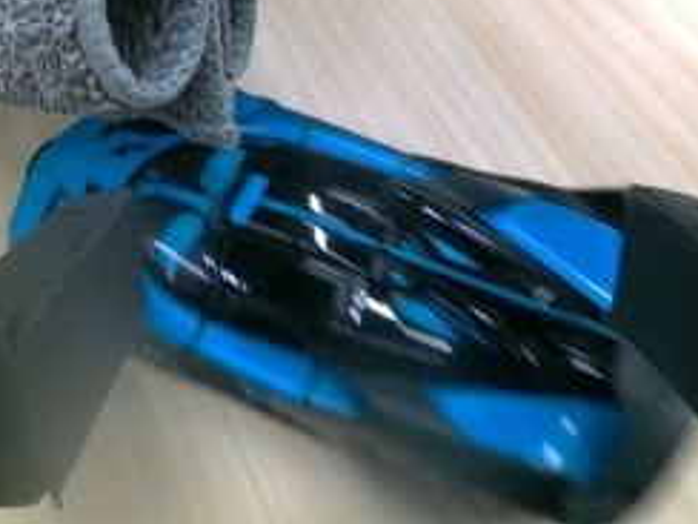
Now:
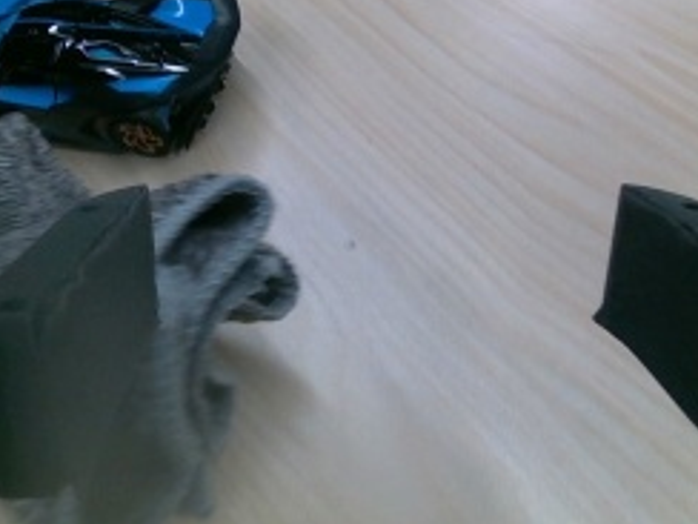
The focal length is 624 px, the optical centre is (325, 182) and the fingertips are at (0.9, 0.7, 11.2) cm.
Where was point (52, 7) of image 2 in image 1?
[322, 173]
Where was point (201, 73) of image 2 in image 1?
[636, 459]
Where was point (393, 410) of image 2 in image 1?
out of view
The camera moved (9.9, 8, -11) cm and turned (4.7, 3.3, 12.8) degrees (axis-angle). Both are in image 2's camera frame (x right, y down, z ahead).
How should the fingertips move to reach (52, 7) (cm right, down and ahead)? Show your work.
In image 1: (322, 173)
Lens distortion: small
Without the rotation = (322, 173) rotated by (-4.7, -3.3, -12.8) degrees = (290, 229)
Disparity in x = 290 - 52 = 238 px
Pixels from centre = 290 - 325 = -35 px
Depth = (focal length * move right - pixels from centre * move ahead) / disparity = (624 * 9.9 - (-35) * (-11)) / 238 = (6177.6 - 385) / 238 = 5792.6 / 238 = 24.3 cm
Right of the camera = (x - centre x) * depth / focal length = (52 - 325) * 24.3 / 624 = -10.6 cm
Down from the camera = (y - centre y) * depth / focal length = (7 - 182) * 24.3 / 624 = -6.8 cm
From the fingertips = (right, down, depth) - fingertips = (-10.6, -6.8, 24.3) - (0.9, 0.7, 11.2) = (-11.5, -7.5, 13.1) cm
Would closing now pinch that exact spot? no
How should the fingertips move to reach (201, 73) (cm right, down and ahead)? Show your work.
In image 1: (636, 459)
Lens distortion: small
Without the rotation = (636, 459) rotated by (-4.7, -3.3, -12.8) degrees = (662, 439)
Disparity in x = 662 - 201 = 461 px
Pixels from centre = 662 - 325 = 337 px
Depth = (focal length * move right - pixels from centre * move ahead) / disparity = (624 * 9.9 - 337 * (-11)) / 461 = (6177.6 - (-3707)) / 461 = 9884.6 / 461 = 21.4 cm
Right of the camera = (x - centre x) * depth / focal length = (201 - 325) * 21.4 / 624 = -4.3 cm
Down from the camera = (y - centre y) * depth / focal length = (73 - 182) * 21.4 / 624 = -3.7 cm
From the fingertips = (right, down, depth) - fingertips = (-4.3, -3.7, 21.4) - (0.9, 0.7, 11.2) = (-5.2, -4.4, 10.2) cm
Would closing now pinch that exact spot? no
